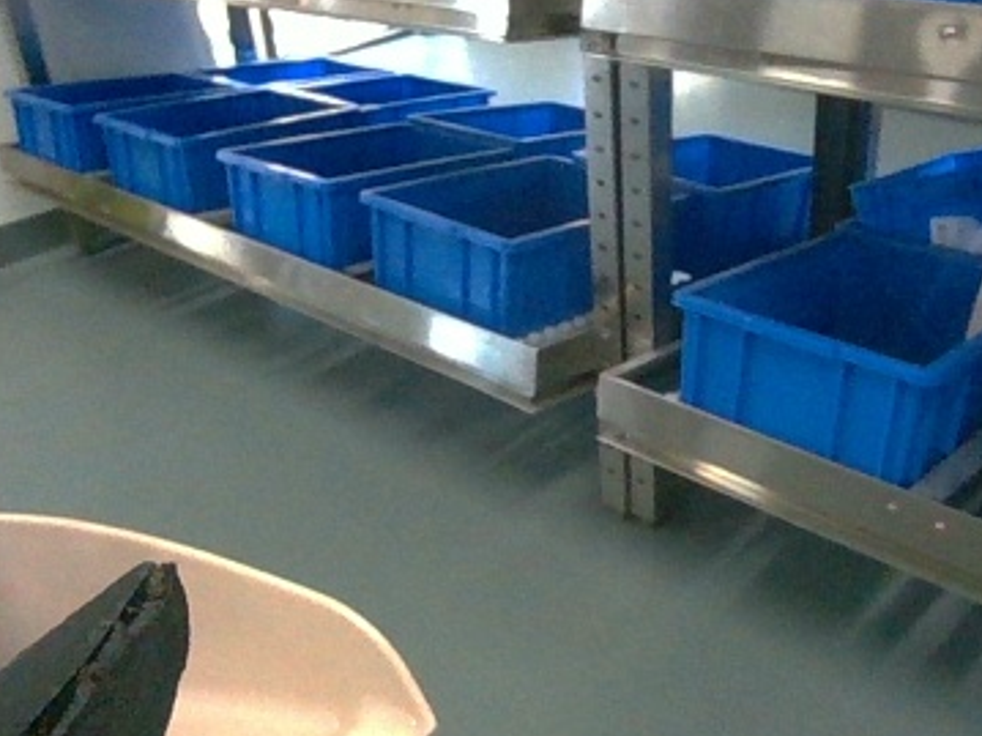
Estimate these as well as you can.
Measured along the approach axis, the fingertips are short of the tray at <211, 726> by 0.12 m.
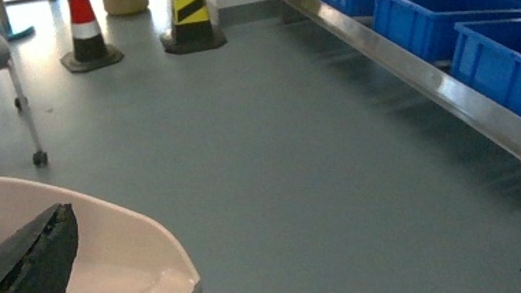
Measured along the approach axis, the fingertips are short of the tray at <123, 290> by 0.11 m.
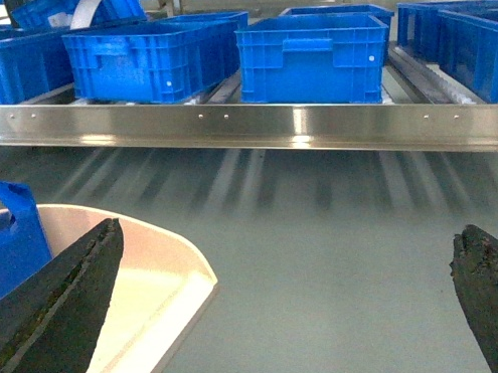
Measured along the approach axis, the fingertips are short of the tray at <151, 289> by 0.11 m.
